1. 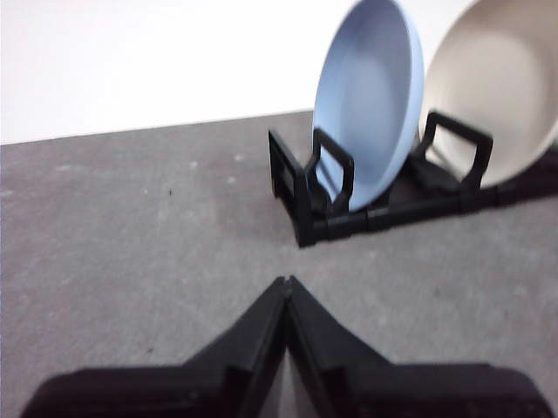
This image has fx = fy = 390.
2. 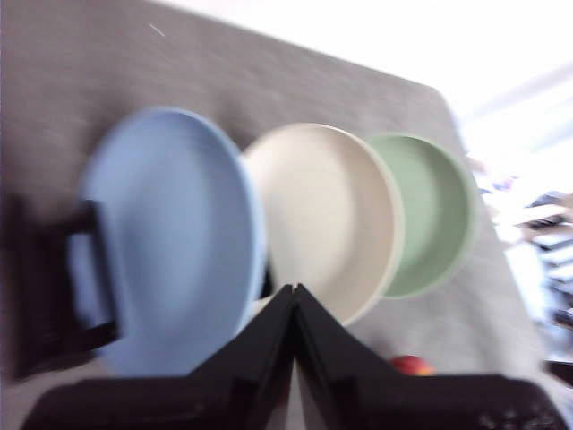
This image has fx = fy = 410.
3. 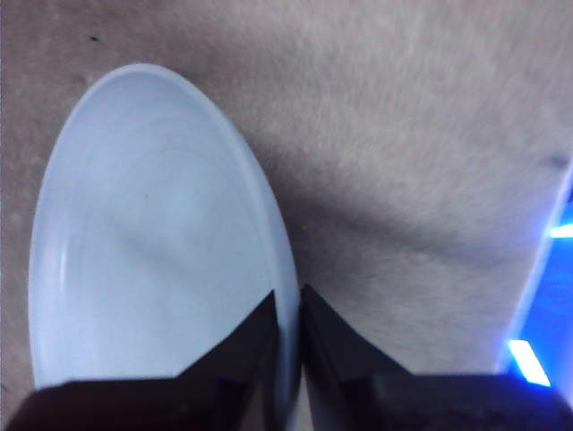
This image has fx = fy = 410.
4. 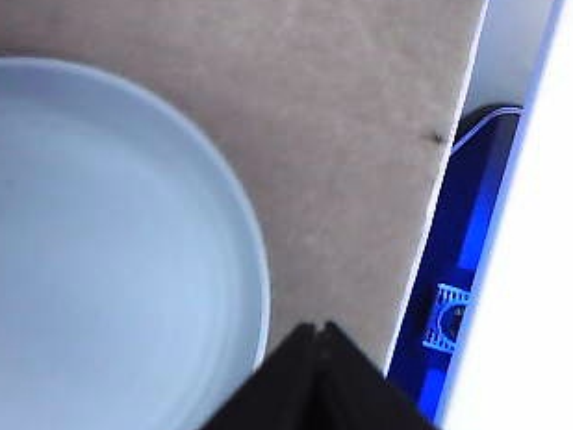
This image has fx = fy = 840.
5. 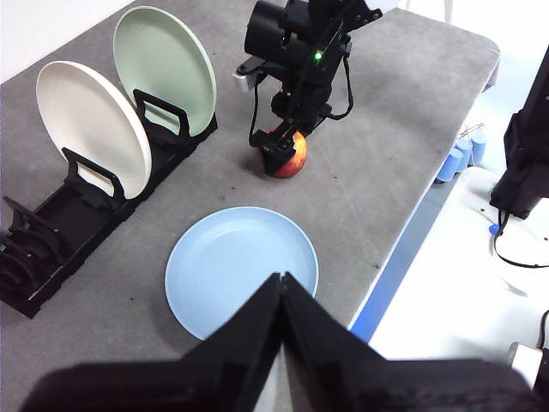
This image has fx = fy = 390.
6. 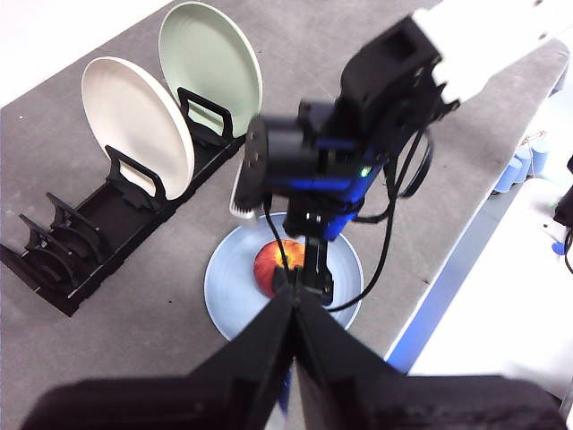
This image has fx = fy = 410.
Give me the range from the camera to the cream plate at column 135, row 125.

22.5 in

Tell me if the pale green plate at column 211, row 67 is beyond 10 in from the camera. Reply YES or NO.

YES

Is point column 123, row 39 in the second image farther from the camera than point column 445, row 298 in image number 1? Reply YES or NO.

YES

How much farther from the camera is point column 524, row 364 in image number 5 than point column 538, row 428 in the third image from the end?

2.1 in

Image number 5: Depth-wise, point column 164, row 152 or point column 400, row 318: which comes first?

point column 400, row 318

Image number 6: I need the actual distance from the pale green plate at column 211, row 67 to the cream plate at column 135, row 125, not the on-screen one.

5.8 in

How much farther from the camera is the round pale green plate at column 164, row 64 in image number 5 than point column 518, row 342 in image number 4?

10.0 in

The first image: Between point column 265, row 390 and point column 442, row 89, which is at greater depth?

point column 442, row 89

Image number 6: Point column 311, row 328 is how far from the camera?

3.9 in

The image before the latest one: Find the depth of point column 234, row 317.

3.8 in

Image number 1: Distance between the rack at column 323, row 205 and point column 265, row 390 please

12.5 in

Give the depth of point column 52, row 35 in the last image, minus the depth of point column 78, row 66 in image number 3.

20.0 in

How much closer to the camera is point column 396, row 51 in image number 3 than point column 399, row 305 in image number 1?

4.1 in

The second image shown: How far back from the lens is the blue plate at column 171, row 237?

12.4 in

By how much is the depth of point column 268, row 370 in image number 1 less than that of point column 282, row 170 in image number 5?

20.3 in

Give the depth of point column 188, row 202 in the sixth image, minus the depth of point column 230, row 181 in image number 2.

13.3 in

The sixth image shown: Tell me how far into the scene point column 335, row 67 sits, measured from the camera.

30.2 in

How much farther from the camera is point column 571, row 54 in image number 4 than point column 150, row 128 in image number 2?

1.9 in

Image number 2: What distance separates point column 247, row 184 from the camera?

10.3 in

